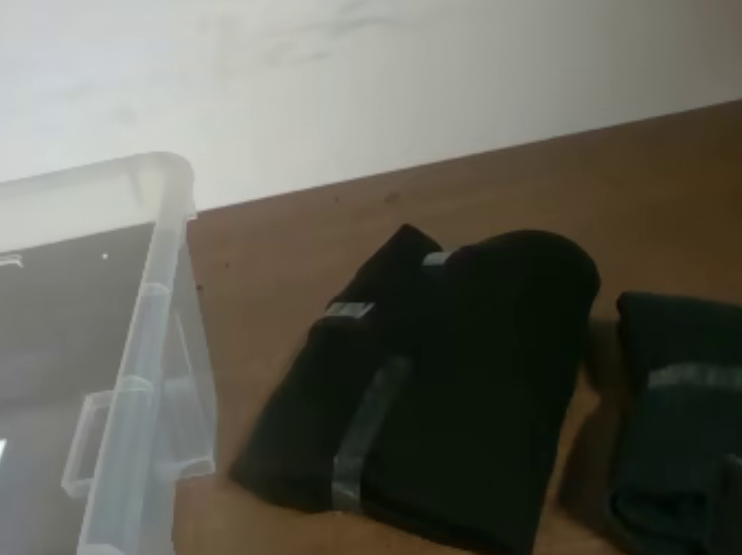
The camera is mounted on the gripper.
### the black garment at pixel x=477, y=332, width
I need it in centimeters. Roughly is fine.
12

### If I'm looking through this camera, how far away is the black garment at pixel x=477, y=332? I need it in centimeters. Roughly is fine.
34

